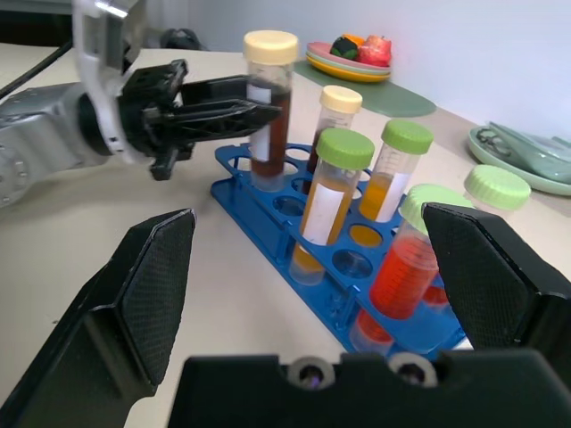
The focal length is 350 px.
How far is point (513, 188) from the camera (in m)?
0.156
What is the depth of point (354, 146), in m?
0.203
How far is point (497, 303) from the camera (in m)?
0.069
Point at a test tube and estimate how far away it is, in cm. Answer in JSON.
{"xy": [270, 51], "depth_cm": 22.0}
